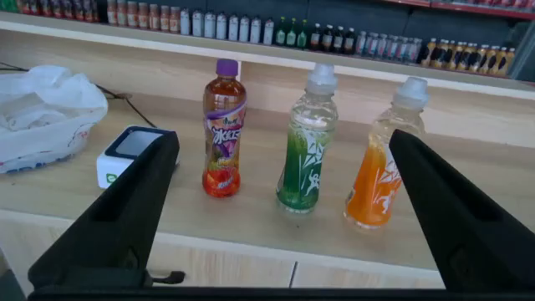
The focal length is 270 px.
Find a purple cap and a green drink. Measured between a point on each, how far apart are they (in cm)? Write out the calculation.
Purple cap: pixel (226, 68), depth ≈ 33.3 cm
Green drink: pixel (306, 140), depth ≈ 34.6 cm
Gap across the image ≈ 13.2 cm
Depth gap = 34.6 − 33.3 = 1.3 cm
Distance = √(gap across the image² + depth gap²) = √(13.2² + 1.3²) = 13.3 cm
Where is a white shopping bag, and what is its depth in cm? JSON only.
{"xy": [42, 113], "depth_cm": 55.9}
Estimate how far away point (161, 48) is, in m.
0.646
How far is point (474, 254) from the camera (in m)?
0.073
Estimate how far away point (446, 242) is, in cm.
8.4
